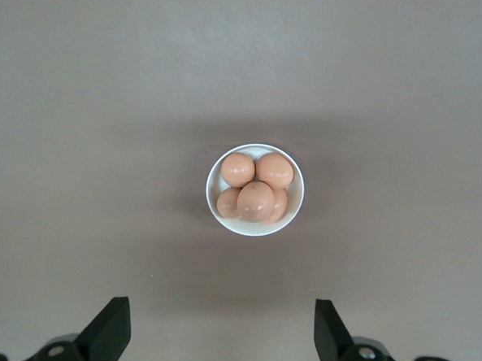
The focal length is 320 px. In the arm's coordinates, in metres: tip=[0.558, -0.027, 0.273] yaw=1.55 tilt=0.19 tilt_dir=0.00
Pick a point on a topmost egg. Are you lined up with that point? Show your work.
Topmost egg: pixel (237, 169)
Spot straight below the gripper: (233, 184)
Gap right in the image ~ 0.005 m
Gap up in the image ~ 0.018 m
Image right, in the arm's axes = (cos(yaw), sin(yaw)) = (cos(1.55), sin(1.55)) = (0.021, 1.000)
Image up, in the arm's axes = (-sin(yaw), cos(yaw)) = (-1.000, 0.021)
Move = gap right * image right + gap up * image up = 0.005 * (0.021, 1.000) + 0.018 * (-1.000, 0.021) = (-0.018, 0.005) m
Target = tip + move = (0.558, -0.027) + (-0.018, 0.005) = (0.540, -0.022) m
Length of the move = sqrt((-0.018)**2 + 0.005**2) = 0.019 m
Lined up (within 0.02 m)? 0.019 < 0.02, so yes
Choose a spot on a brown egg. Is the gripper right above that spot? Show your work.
Brown egg: pixel (255, 202)
Spot straight below the gripper: (233, 184)
Gap right in the image ~ 0.025 m
Gap up in the image ~ -0.018 m
Image right, in the arm's axes = (cos(yaw), sin(yaw)) = (cos(1.55), sin(1.55)) = (0.021, 1.000)
Image up, in the arm's axes = (-sin(yaw), cos(yaw)) = (-1.000, 0.021)
Move = gap right * image right + gap up * image up = 0.025 * (0.021, 1.000) + (-0.018) * (-1.000, 0.021) = (0.019, 0.025) m
Target = tip + move = (0.558, -0.027) + (0.019, 0.025) = (0.577, -0.002) m
Length of the move = sqrt(0.019**2 + 0.025**2) = 0.031 m
Lined up (within 0.02 m)? 0.031 >= 0.02, so no
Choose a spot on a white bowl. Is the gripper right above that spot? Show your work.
White bowl: pixel (215, 185)
Spot straight below the gripper: (233, 184)
Gap right in the image ~ -0.024 m
Gap up in the image ~ -0.008 m
Image right, in the arm's axes = (cos(yaw), sin(yaw)) = (cos(1.55), sin(1.55)) = (0.021, 1.000)
Image up, in the arm's axes = (-sin(yaw), cos(yaw)) = (-1.000, 0.021)
Move = gap right * image right + gap up * image up = -0.024 * (0.021, 1.000) + (-0.008) * (-1.000, 0.021) = (0.007, -0.024) m
Target = tip + move = (0.558, -0.027) + (0.007, -0.024) = (0.565, -0.051) m
Length of the move = sqrt(0.007**2 + (-0.024)**2) = 0.025 m
Lined up (within 0.02 m)? 0.025 >= 0.02, so no
